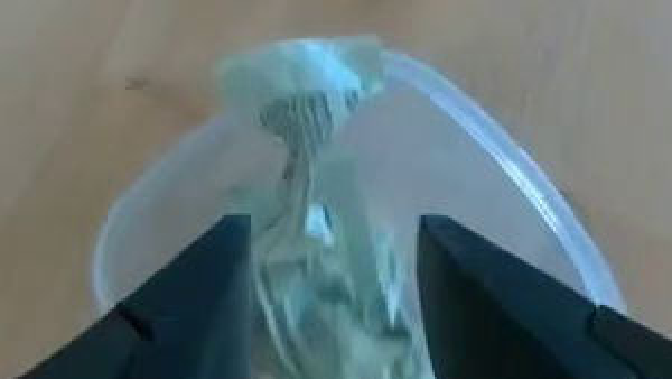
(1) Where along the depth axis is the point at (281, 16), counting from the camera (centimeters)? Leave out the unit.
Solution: 20.9
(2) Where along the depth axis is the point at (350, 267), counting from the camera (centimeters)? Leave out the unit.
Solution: 15.8
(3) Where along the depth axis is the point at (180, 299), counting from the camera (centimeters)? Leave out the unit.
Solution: 7.8
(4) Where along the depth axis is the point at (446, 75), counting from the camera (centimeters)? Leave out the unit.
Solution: 20.9
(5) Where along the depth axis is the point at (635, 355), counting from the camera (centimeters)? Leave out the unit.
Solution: 6.7
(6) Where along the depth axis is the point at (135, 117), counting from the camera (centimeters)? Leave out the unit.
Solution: 19.4
